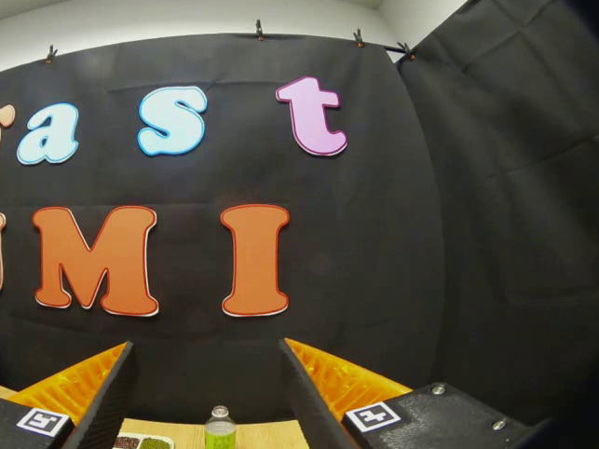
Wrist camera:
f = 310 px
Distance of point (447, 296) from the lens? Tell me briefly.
Looks like 765 mm.

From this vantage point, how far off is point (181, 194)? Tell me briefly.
About 666 mm from the camera.

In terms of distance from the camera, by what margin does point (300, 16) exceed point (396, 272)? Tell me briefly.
Around 424 mm deeper.

